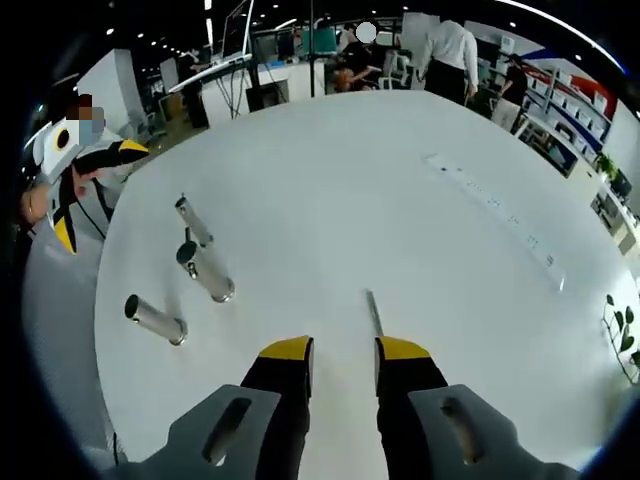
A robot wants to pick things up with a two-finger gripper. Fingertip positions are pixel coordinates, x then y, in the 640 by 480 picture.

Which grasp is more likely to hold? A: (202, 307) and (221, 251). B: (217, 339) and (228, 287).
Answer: A

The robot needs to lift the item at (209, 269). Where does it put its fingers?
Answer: [[185, 275], [227, 275]]

